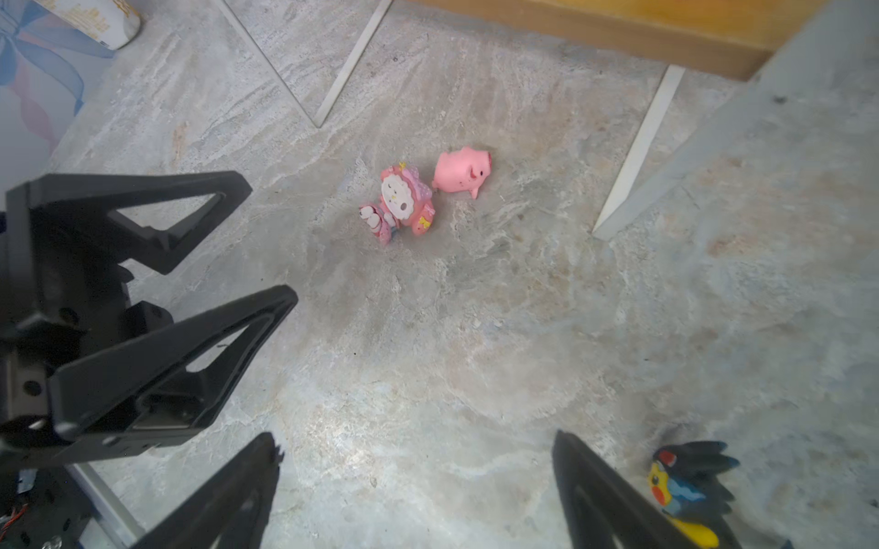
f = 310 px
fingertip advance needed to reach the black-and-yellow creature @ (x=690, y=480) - 41 millimeters
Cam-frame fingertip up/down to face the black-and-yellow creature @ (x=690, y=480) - down
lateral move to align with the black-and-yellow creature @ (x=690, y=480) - right 145 millimeters
